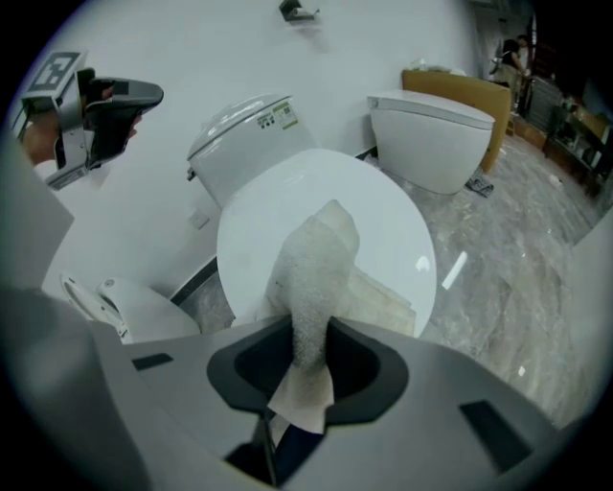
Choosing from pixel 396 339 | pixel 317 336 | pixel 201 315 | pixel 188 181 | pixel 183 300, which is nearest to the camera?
pixel 396 339

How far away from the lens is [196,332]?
2.206 ft

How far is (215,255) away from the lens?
0.868 m

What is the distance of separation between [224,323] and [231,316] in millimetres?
62

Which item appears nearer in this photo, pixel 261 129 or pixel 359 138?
pixel 261 129

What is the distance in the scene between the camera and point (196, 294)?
2.908 ft

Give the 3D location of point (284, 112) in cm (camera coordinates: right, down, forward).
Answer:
(-7.2, -39.7, 33.4)

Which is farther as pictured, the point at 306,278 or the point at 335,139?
the point at 335,139

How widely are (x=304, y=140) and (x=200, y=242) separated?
2.640ft

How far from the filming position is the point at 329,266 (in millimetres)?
107

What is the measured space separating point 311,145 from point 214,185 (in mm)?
334

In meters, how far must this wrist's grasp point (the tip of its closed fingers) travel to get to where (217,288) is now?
0.978

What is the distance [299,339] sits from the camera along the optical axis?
93 millimetres

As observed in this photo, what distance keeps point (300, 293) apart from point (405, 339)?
72 millimetres

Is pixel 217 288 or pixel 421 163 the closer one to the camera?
pixel 421 163

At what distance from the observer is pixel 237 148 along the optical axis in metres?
0.358

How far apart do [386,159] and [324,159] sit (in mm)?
825

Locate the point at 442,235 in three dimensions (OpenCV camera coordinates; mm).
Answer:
(645, -54, 549)

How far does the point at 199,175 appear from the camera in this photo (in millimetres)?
350

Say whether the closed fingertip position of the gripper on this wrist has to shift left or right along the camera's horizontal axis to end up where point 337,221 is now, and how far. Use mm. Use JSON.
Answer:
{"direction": "right", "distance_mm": 32}

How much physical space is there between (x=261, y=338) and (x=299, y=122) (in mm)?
520

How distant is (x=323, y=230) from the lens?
113mm

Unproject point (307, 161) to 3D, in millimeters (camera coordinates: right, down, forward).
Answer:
(-3, -206, 321)

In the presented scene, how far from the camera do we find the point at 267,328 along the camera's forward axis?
0.259ft

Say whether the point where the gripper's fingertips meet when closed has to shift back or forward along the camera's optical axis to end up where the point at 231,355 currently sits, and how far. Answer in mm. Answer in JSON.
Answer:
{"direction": "back", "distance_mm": 56}

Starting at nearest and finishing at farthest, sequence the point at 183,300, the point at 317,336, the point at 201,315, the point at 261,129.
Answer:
the point at 317,336 < the point at 261,129 < the point at 201,315 < the point at 183,300

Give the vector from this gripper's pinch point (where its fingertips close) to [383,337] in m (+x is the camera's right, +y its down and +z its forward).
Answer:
(0.048, -0.003, -0.039)
